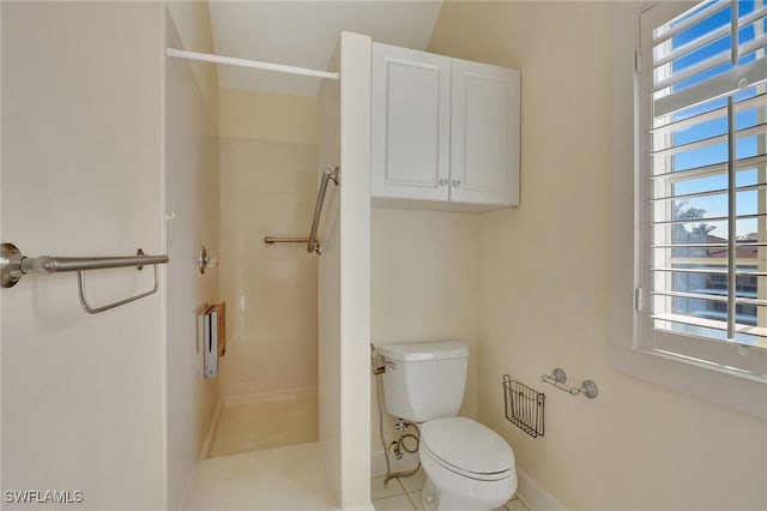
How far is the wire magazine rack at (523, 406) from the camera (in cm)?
166.2
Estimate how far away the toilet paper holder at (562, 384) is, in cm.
140.6
